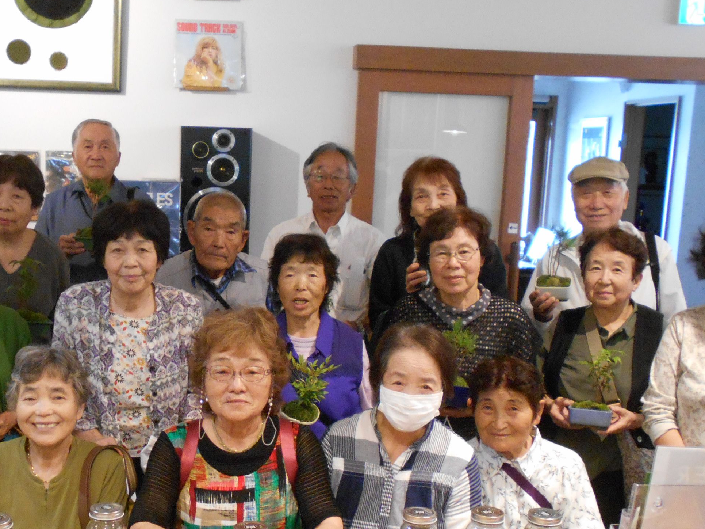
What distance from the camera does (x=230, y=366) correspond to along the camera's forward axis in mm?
2258

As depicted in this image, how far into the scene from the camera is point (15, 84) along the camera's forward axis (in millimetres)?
4777

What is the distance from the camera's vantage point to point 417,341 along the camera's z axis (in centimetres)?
241

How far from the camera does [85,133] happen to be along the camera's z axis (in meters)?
4.02

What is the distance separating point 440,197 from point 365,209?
1.50m

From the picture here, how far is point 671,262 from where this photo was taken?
405cm

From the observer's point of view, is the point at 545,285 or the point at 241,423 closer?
the point at 241,423

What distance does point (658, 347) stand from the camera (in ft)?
10.3

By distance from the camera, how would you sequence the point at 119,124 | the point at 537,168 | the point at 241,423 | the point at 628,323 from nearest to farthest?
the point at 241,423
the point at 628,323
the point at 119,124
the point at 537,168

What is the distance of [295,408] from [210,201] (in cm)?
107

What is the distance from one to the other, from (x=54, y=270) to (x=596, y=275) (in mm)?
1967

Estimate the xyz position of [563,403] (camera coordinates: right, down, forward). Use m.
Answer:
(0.68, 0.46, 3.15)

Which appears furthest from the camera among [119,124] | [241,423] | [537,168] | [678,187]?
[537,168]

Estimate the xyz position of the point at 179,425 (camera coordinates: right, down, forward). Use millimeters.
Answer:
(-441, 412, 2349)

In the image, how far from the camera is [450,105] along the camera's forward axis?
206 inches

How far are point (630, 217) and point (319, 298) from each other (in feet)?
21.5

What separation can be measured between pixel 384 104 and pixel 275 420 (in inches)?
122

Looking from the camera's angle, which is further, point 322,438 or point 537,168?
point 537,168

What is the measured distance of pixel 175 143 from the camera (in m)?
4.97

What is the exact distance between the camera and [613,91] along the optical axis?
905 cm

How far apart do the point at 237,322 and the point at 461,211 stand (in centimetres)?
108

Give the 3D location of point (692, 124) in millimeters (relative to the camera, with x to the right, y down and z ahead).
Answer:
(2704, -1111, 8101)

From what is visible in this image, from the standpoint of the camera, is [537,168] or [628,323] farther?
[537,168]
